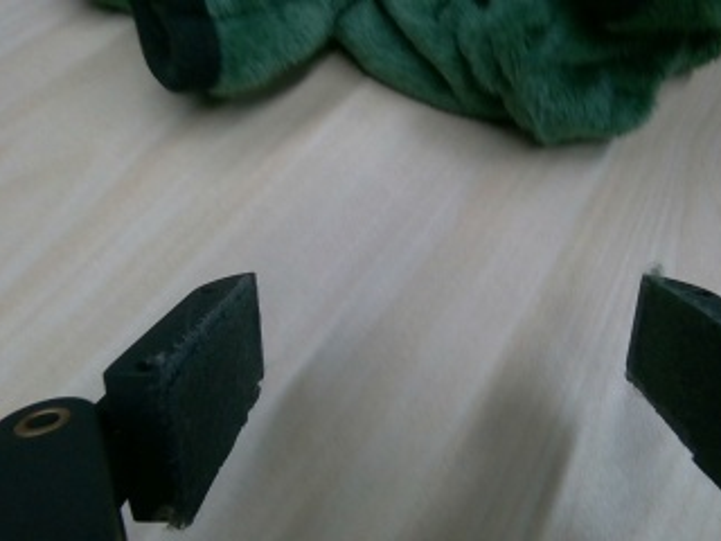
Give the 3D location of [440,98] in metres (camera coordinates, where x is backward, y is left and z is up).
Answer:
(-0.154, -0.026, 0.055)

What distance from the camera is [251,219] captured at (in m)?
0.139

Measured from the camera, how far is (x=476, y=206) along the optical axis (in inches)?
5.52

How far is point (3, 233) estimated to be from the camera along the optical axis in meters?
0.139

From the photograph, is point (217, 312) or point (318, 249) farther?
point (318, 249)

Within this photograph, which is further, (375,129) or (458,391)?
(375,129)

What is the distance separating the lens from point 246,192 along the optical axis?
0.471 feet

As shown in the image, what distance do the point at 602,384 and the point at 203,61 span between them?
13.2cm

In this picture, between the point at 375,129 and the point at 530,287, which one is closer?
the point at 530,287

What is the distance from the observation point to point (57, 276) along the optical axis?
0.133 metres

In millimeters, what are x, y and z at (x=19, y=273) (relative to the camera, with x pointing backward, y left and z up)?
(-134, 88, -1)

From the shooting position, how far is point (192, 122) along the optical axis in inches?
6.14

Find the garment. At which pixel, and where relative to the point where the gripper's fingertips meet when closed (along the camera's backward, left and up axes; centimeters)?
(512, 57), offset (-2.0, -2.2, 6.6)

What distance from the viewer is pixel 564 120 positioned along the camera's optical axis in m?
0.135

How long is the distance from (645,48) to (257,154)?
0.114 m

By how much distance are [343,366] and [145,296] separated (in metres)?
0.054

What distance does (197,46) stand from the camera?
130 mm

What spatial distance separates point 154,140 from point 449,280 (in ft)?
0.322
